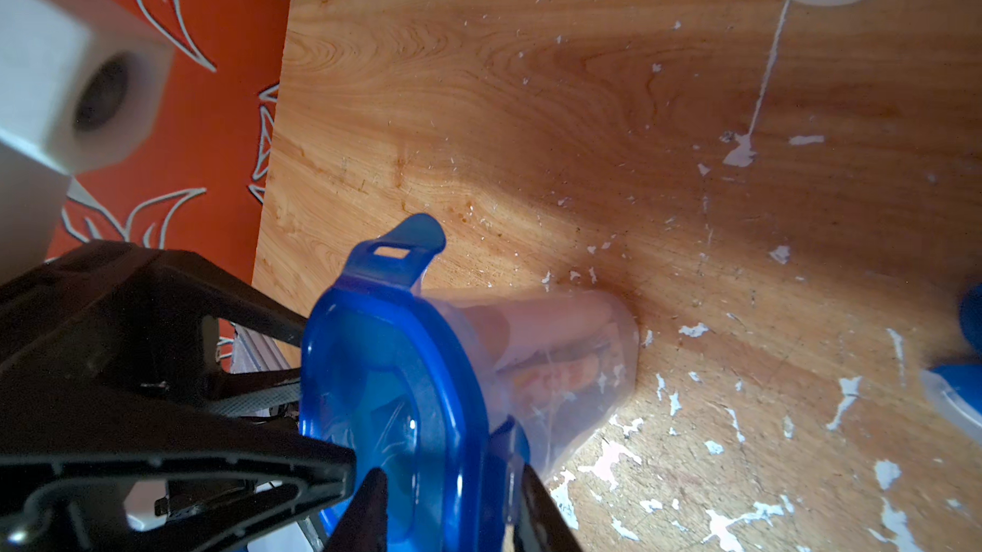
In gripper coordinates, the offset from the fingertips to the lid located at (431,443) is 0.2in left, 0.5in up and 0.1in forward.
